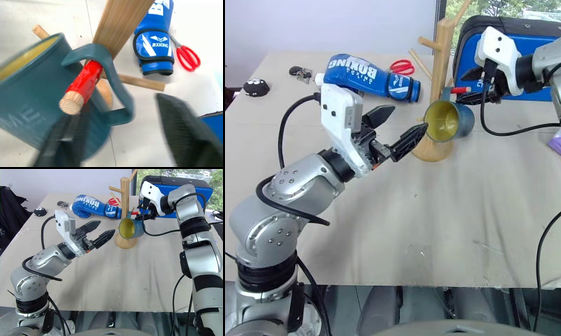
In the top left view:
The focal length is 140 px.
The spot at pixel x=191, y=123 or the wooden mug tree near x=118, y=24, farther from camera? The wooden mug tree near x=118, y=24 is the farther one.
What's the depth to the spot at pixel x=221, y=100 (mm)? 370 millimeters from the camera.
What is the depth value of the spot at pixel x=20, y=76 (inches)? The depth is 3.0 inches.
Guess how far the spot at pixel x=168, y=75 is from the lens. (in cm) Somewhere near 33.5 centimeters.
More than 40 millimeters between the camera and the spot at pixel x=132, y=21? Yes.
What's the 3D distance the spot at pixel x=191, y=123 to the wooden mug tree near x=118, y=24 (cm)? My estimate is 7.1 centimeters.
